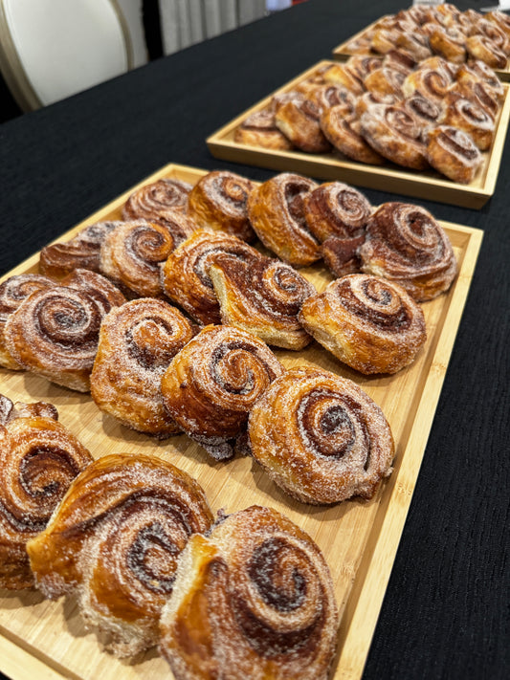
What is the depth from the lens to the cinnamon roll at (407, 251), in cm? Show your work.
Opposite edges: (367, 225), (455, 274)
Real size parallel to the image plane ~ 8.9 cm
Apparent size = sqrt((455 - 367)**2 + (274 - 225)**2) = 101 px
Focal length ~ 500 px
Distance from the camera = focal length * real size / apparent size = 500 * 8.9 / 101 = 44.1 cm
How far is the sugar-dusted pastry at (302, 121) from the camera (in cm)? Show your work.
Opposite edges: (302, 96), (302, 151)
Real size parallel to the image plane ~ 7.0 cm
Apparent size = 151 - 96 = 55 px
Distance from the camera = focal length * real size / apparent size = 500 * 7.0 / 55 = 63.6 cm
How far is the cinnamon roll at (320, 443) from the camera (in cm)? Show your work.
Opposite edges: (248, 438), (393, 438)
Real size parallel to the image plane ~ 9.1 cm
Apparent size = 393 - 248 = 145 px
Distance from the camera = focal length * real size / apparent size = 500 * 9.1 / 145 = 31.4 cm
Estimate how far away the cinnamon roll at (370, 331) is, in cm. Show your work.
Opposite edges: (326, 287), (411, 363)
Real size parallel to the image plane ~ 8.8 cm
Apparent size = sqrt((411 - 326)**2 + (363 - 287)**2) = 114 px
Distance from the camera = focal length * real size / apparent size = 500 * 8.8 / 114 = 38.6 cm
